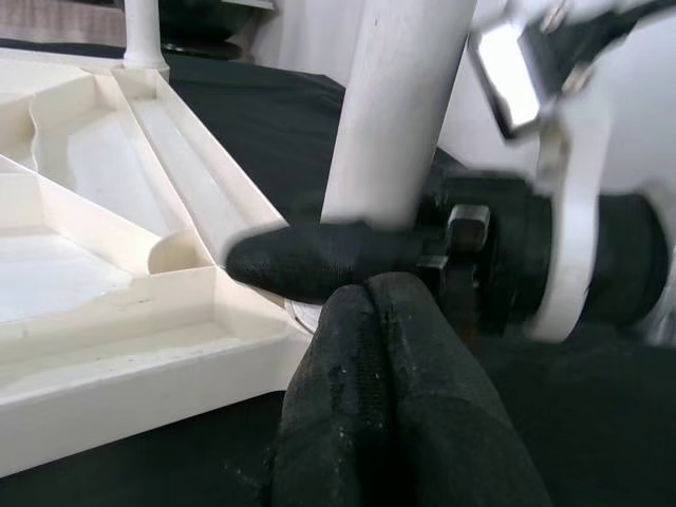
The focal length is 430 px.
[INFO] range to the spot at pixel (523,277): 13.2 cm
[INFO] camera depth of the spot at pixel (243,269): 14.5 cm
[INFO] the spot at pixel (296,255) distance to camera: 13.8 cm
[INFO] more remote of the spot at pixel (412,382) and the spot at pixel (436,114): the spot at pixel (436,114)
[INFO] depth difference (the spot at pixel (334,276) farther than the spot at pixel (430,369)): 7.1 cm
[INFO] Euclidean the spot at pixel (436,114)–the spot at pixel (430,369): 10.5 cm
